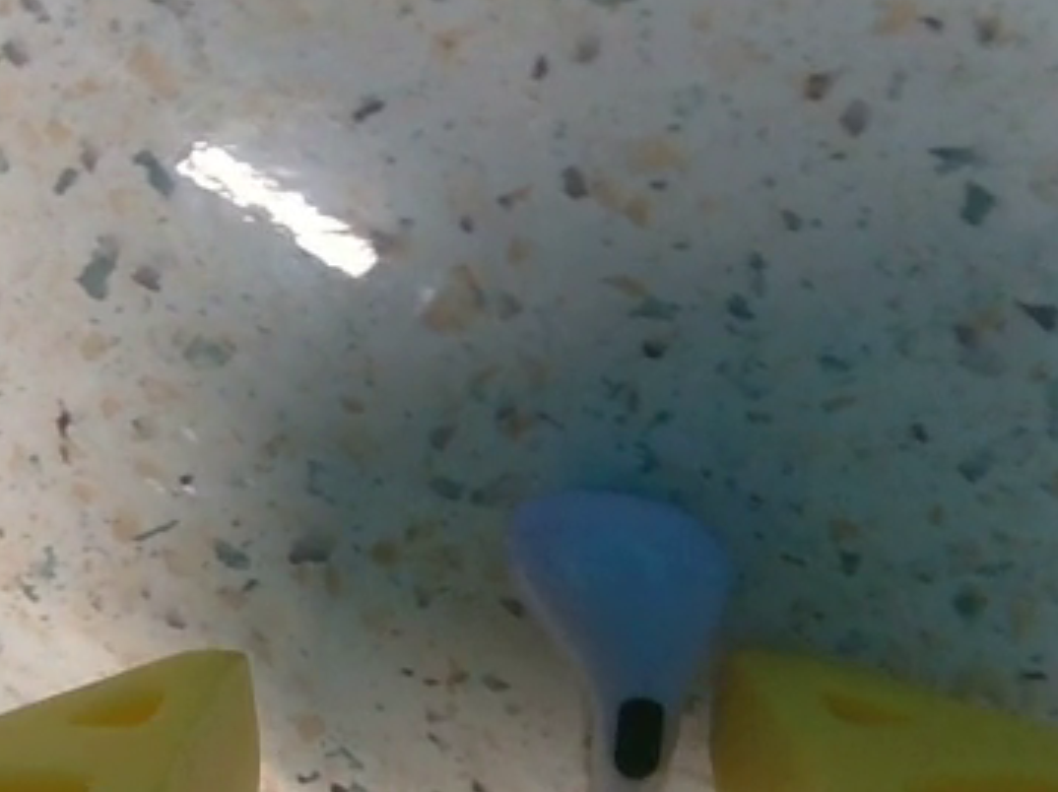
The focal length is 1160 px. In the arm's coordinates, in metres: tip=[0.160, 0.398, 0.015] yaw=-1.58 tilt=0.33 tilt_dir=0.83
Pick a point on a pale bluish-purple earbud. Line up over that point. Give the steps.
Pale bluish-purple earbud: pixel (622, 574)
Where the gripper would land: (499, 680)
Offset right in the image ≈ 0.010 m
Offset up in the image ≈ 0.014 m
Image right, in the arm's axes = (cos(yaw), sin(yaw)) = (cos(-1.58), sin(-1.58)) = (-0.009, -1.000)
Image up, in the arm's axes = (-sin(yaw), cos(yaw)) = (1.000, -0.009)
Move = offset right × image right + offset up × image up = 0.010 × (-0.009, -1.000) + 0.014 × (1.000, -0.009) = (0.014, -0.010) m
Target = tip + move = (0.160, 0.398) + (0.014, -0.010) = (0.174, 0.388) m
Distance to move = √(0.014² + (-0.010)²) = 0.017 m
Lined up before moving (within 0.02 m)? 0.017 < 0.02, so yes
